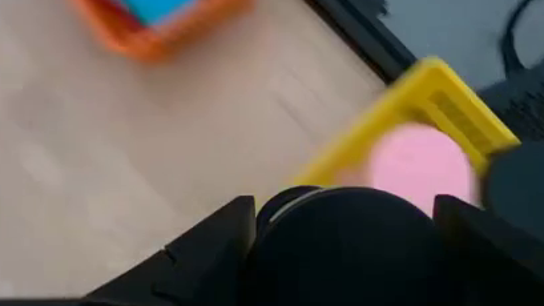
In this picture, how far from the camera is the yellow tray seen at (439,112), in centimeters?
Its depth is about 23.8 cm.
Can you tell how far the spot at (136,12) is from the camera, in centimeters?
Somewhere near 25.6 cm.
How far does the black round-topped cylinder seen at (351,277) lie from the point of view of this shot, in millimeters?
Roughly 87 mm from the viewpoint.
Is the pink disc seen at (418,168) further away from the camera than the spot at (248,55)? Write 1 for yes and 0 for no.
0
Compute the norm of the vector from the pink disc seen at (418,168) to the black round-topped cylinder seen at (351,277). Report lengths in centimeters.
Around 10.3 cm, point to point.
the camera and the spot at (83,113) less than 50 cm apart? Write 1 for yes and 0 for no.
1
